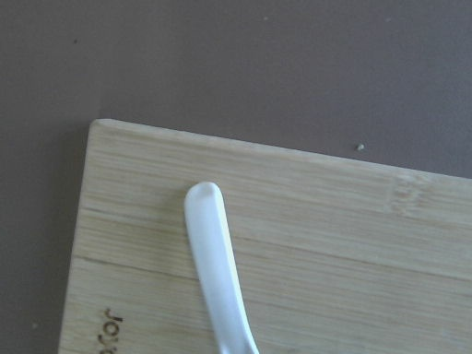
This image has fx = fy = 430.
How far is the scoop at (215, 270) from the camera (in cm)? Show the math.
Actual size ≈ 1.5 cm
Opposite edges: (198, 275), (235, 266)
Apparent size = sqrt((235 - 198)^2 + (275 - 266)^2) = 38 px
Distance from the camera = focal length * actual size / apparent size = 430 * 1.5 / 38 = 17.0 cm
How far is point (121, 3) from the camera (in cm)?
20.6
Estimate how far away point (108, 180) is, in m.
0.192
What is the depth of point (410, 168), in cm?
19.8
